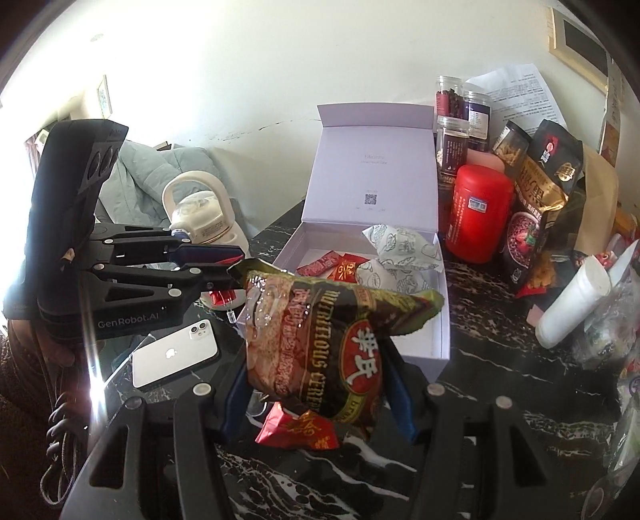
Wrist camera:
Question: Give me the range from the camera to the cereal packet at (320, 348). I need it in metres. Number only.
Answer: 0.086

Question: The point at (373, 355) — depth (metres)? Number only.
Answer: 0.089

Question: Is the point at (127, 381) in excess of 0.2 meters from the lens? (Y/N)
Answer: Y

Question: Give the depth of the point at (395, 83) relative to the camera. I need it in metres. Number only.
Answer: 0.416

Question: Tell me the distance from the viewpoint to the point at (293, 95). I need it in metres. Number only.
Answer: 0.550

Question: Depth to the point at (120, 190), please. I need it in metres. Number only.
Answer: 0.570

